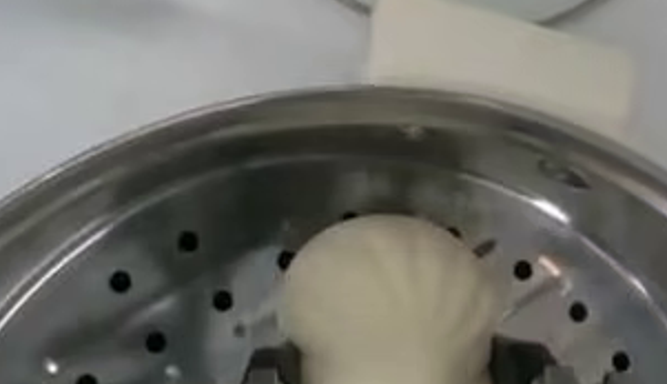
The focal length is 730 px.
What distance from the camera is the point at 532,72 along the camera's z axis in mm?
205

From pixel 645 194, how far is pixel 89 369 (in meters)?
0.174

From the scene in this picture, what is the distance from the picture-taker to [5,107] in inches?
15.64

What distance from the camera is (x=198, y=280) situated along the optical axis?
0.246m

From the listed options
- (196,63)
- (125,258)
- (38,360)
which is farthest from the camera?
(196,63)

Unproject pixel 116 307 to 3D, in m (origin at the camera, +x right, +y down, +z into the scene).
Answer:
(-0.068, 0.036, 0.231)

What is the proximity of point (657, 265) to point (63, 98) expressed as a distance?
0.314 metres

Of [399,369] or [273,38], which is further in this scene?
[273,38]

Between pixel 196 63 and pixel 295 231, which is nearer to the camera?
pixel 295 231

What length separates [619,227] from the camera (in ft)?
0.675

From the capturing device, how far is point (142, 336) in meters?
0.243

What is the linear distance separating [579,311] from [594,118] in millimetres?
88

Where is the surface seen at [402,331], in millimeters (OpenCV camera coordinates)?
(21, 42, 218)

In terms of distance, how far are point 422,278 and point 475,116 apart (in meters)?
0.063

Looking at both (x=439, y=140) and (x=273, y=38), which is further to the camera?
(x=273, y=38)

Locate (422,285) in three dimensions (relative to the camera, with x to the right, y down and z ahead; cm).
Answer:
(2.8, 2.9, 22.4)

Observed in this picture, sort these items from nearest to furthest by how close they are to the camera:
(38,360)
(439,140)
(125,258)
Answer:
(439,140) < (38,360) < (125,258)

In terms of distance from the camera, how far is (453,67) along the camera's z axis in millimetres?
204

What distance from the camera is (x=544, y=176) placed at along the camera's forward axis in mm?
206

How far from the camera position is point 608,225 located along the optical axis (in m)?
0.211

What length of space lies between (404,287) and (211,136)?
7.4cm

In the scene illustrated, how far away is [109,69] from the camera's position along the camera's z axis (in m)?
0.402
